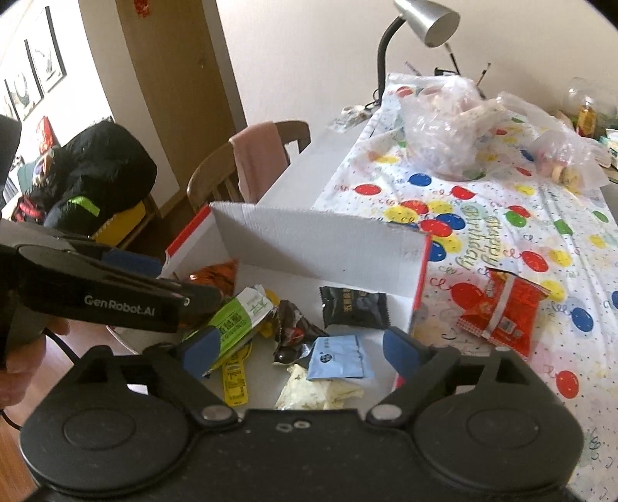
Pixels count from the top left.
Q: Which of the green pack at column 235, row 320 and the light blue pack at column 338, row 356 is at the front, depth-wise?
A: The light blue pack is in front.
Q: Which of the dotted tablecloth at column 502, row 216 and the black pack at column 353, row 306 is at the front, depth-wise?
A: The black pack is in front.
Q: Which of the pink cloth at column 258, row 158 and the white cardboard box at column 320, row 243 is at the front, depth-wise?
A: The white cardboard box is in front.
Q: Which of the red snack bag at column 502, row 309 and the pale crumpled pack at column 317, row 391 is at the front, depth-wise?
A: The pale crumpled pack is in front.
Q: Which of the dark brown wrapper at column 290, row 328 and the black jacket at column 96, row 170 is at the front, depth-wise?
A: The dark brown wrapper is in front.
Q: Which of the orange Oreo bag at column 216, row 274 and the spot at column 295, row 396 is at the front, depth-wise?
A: The spot at column 295, row 396 is in front.
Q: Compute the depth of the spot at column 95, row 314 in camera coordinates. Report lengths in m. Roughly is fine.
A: Approximately 0.10 m.
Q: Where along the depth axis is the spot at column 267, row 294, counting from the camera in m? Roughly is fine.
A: 0.36 m.
